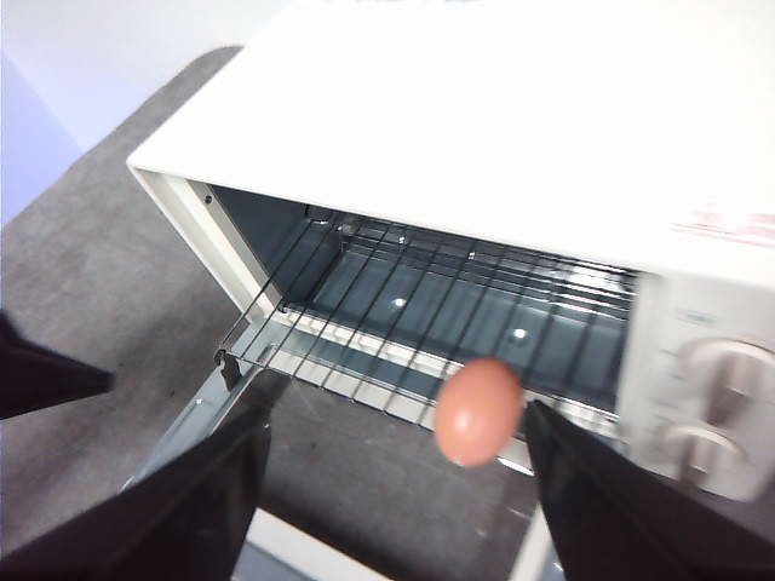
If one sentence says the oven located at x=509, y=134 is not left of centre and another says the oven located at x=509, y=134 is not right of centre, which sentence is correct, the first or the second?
the first

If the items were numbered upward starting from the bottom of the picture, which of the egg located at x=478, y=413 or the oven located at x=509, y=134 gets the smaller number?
the egg

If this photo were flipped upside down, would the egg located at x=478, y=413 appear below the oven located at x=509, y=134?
no

